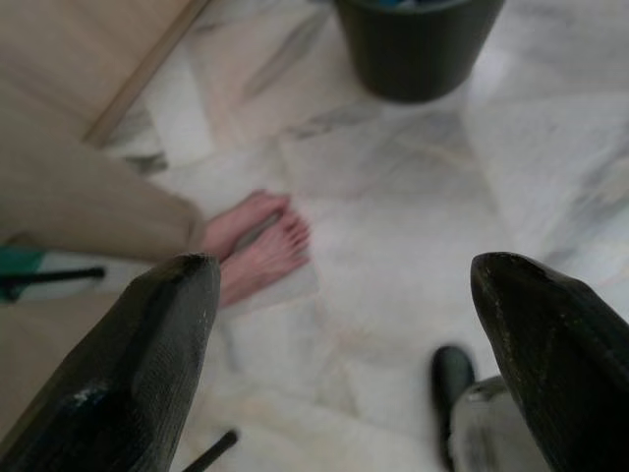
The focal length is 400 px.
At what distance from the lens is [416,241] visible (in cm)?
65.8

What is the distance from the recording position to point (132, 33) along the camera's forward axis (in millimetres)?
727

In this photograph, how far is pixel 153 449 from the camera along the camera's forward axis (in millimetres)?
65

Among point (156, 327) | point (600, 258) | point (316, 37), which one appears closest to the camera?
point (156, 327)

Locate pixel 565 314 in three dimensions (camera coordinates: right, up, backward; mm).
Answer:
(41, -14, -67)

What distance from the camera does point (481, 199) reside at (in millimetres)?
645

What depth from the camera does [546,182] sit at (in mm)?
629

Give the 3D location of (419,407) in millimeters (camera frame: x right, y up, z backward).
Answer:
(154, -267, -612)

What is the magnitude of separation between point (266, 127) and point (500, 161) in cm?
42.3

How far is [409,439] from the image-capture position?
607 mm

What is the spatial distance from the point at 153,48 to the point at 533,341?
874 millimetres

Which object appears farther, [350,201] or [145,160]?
[145,160]

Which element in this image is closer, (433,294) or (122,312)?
(122,312)

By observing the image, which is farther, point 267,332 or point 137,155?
point 137,155

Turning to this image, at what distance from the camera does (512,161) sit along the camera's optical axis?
2.118ft

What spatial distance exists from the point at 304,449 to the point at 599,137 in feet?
2.232

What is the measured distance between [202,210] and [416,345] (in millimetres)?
456

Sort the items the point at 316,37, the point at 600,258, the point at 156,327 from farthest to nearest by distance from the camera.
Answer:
the point at 316,37 > the point at 600,258 > the point at 156,327

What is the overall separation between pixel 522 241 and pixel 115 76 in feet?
2.539

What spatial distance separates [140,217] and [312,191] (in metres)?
0.314

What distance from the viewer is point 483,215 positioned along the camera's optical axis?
64.0cm

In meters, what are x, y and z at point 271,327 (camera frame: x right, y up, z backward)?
(-0.081, -0.163, -0.689)

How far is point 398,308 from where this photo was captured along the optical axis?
0.646 m
